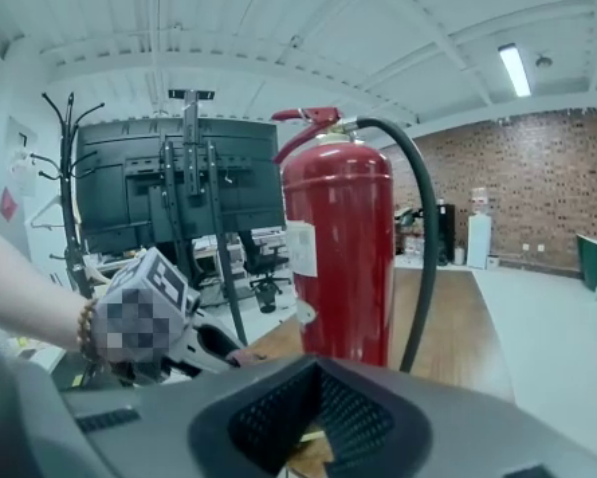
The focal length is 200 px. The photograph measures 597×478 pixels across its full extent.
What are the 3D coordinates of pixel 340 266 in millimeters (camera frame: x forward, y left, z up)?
(188, -39, -26)

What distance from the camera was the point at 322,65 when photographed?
215.4 centimetres

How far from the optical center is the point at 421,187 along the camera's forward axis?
6.77 inches

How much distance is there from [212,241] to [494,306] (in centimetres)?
334.4

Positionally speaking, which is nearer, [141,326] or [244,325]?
[141,326]

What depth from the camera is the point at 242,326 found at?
1114 mm

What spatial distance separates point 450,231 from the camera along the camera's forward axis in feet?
9.728

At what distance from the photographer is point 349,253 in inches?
7.29

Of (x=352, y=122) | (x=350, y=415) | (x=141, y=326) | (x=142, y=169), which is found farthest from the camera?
(x=142, y=169)

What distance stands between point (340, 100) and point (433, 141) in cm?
197.0

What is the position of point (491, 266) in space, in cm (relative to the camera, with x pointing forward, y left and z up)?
(233.4, -298.9, -39.9)

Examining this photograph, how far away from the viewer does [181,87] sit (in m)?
2.227

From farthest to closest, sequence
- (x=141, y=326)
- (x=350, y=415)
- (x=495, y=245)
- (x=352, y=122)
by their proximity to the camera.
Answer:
1. (x=495, y=245)
2. (x=352, y=122)
3. (x=141, y=326)
4. (x=350, y=415)

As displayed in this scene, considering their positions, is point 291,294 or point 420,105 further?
point 420,105

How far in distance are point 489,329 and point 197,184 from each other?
1316 millimetres

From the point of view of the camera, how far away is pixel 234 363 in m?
0.224

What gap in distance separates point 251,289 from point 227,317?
0.783 m

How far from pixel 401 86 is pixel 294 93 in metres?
1.679

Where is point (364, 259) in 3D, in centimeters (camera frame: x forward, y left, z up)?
(18.8, -6.3, -2.0)

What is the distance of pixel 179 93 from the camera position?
928 millimetres

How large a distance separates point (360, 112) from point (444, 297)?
12.970 ft

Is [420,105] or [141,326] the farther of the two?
[420,105]

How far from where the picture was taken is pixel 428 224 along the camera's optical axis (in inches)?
6.83
